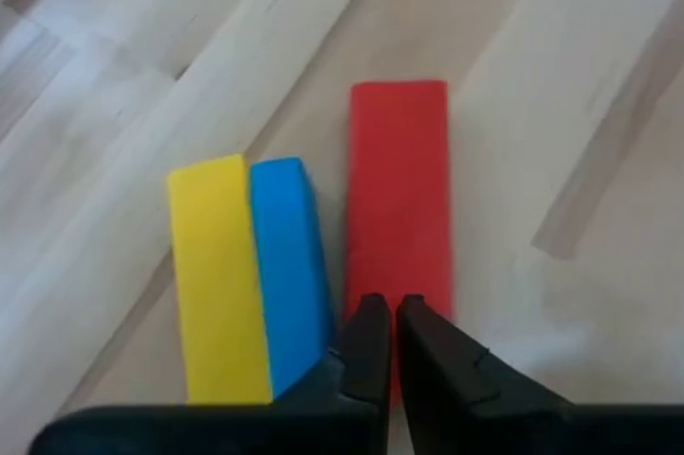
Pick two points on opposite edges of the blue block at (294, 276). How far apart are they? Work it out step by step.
Actual span ~ 1.8 cm
Opposite edges: (259, 280), (326, 273)
Span in the image = sqrt((326 - 259)**2 + (280 - 273)**2) = 67 px
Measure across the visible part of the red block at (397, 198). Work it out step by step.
Actual span ~ 2.9 cm
Opposite edges: (347, 198), (449, 198)
Span in the image = 449 - 347 = 102 px
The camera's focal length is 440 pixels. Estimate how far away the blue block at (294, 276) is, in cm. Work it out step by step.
Distance from the camera = focal length * actual span / span in the image = 440 * 1.8 / 67 = 11.8 cm
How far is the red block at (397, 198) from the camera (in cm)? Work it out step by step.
Distance from the camera = focal length * actual span / span in the image = 440 * 2.9 / 102 = 12.5 cm
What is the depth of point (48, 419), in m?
0.135
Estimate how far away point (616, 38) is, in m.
0.145
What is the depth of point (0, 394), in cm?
13.8
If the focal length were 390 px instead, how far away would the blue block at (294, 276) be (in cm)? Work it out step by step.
Distance from the camera = focal length * actual span / span in the image = 390 * 1.8 / 67 = 10.5 cm
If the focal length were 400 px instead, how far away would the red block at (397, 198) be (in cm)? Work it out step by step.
Distance from the camera = focal length * actual span / span in the image = 400 * 2.9 / 102 = 11.4 cm
